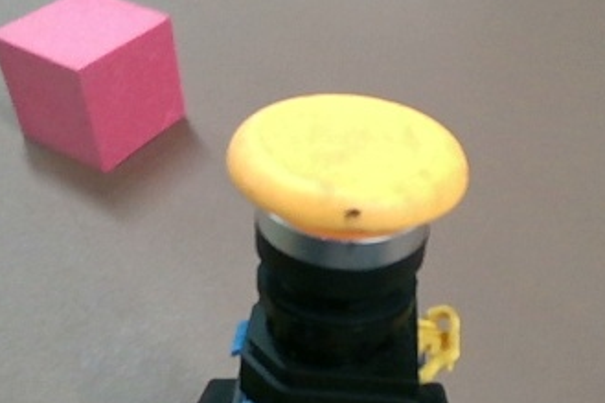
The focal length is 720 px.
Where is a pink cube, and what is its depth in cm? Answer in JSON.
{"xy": [89, 63], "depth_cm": 31.0}
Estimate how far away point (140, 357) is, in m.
0.266
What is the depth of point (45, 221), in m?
0.319
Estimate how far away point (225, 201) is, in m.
0.333
